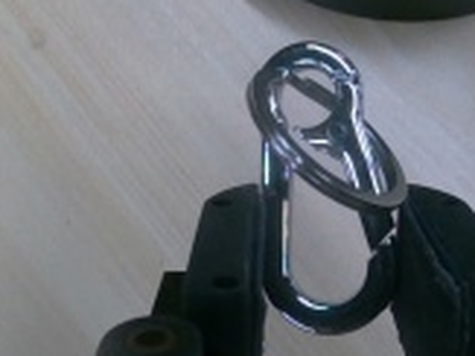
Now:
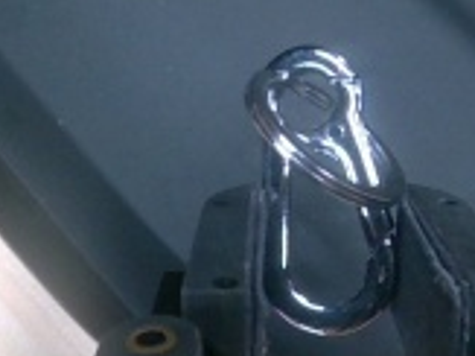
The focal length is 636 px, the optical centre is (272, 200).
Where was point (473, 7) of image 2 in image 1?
out of view
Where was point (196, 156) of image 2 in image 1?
out of view
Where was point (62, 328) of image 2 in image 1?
out of view
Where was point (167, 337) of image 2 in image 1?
on the gripper
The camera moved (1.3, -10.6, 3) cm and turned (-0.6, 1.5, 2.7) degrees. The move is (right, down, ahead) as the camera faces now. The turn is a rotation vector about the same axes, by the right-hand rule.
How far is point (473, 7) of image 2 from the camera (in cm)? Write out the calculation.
Match in image 1: out of view, so can't triangulate
Depth by eye ≈ 15.6 cm
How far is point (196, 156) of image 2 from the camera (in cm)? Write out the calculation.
Match in image 1: out of view, so can't triangulate
Depth by eye ≈ 15.8 cm
